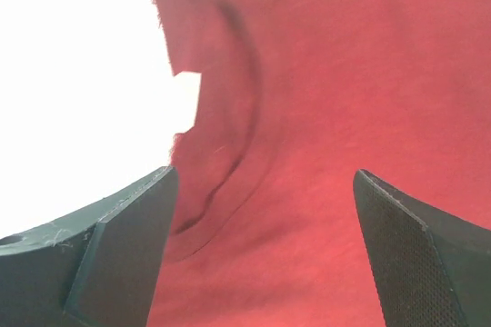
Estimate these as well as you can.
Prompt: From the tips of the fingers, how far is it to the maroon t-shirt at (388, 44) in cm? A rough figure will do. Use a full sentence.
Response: The maroon t-shirt is located 13 cm from the end effector's fingertips.

